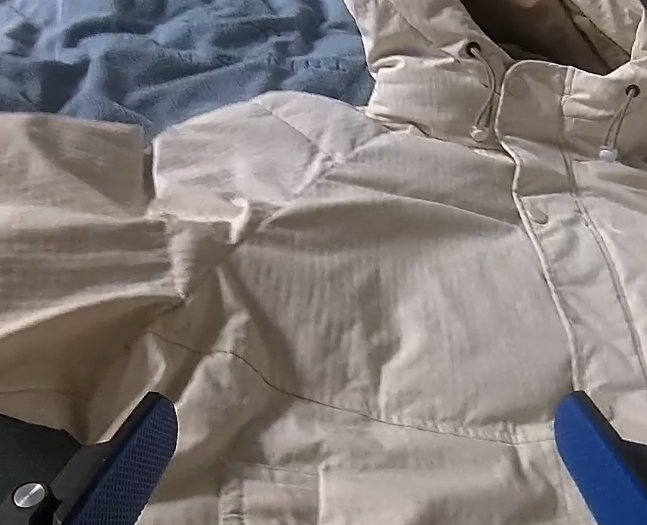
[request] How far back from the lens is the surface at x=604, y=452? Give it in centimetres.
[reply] 7.7 cm.
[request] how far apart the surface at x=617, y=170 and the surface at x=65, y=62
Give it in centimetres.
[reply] 51.1 cm.
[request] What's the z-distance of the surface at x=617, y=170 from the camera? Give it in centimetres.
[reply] 32.6 cm.
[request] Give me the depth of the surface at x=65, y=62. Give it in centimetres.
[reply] 37.3 cm.
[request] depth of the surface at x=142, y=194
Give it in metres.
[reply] 0.264 m.
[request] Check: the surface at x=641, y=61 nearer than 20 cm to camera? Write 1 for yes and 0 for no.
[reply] 0
